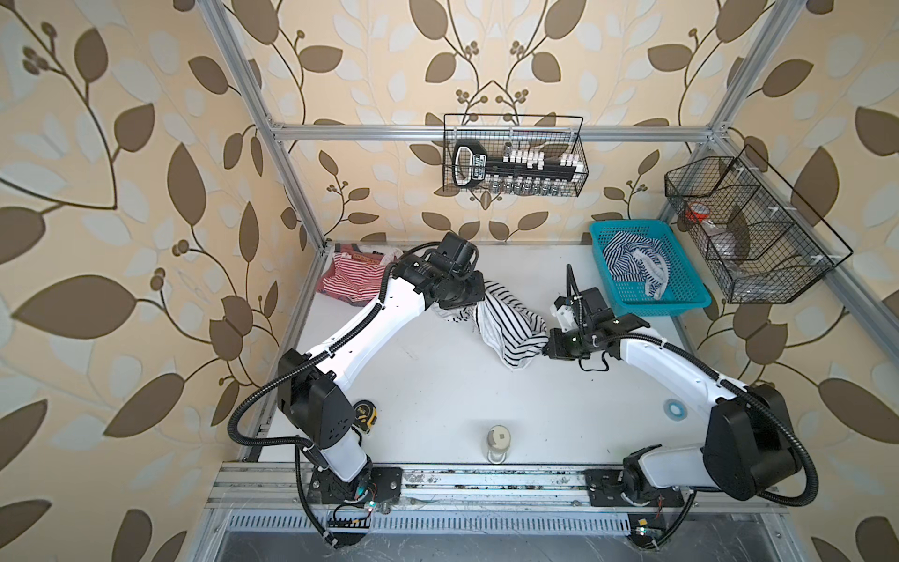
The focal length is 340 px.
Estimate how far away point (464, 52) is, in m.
0.802
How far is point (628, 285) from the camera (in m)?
1.116
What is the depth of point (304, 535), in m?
0.709
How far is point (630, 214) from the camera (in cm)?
117.4
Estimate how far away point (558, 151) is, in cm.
95.9
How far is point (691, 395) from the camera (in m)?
0.487
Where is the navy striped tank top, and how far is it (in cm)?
(629, 257), 113.8 cm
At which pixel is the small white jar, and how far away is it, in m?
(499, 437), 0.722 m
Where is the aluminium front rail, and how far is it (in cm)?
(435, 500), 74.1 cm
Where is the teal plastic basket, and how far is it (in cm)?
(648, 270), 109.4 cm
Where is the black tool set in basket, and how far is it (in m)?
(510, 169), 0.851 m
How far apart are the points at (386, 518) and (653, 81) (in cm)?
116.9
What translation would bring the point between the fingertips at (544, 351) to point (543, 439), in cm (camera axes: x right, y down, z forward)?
-1.3, 20.1, -4.5
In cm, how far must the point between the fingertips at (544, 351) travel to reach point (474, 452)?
29.3
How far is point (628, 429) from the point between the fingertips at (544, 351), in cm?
31.6
